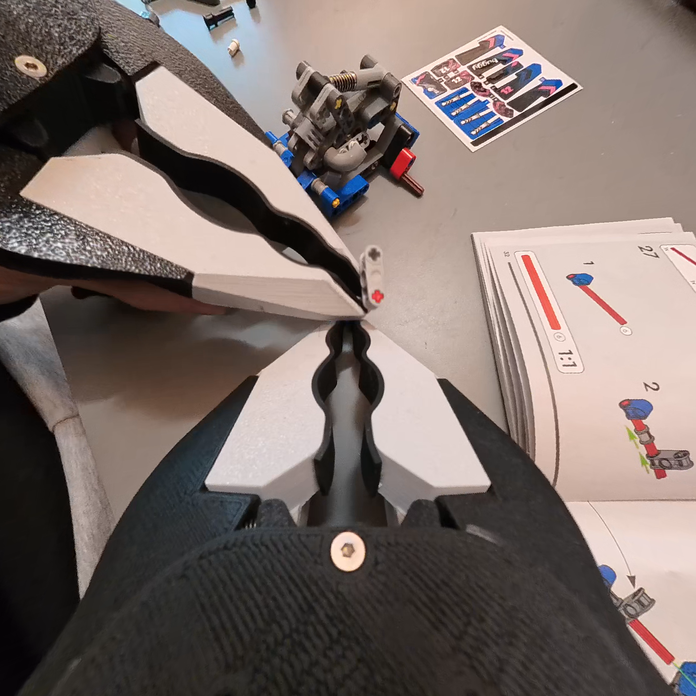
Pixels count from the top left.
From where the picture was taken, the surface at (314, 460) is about 69 millimetres away.
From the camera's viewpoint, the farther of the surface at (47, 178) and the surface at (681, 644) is the surface at (681, 644).
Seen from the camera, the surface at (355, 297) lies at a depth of 119 millimetres.
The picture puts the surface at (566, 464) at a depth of 115 millimetres.
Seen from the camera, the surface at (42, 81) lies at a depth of 75 millimetres.
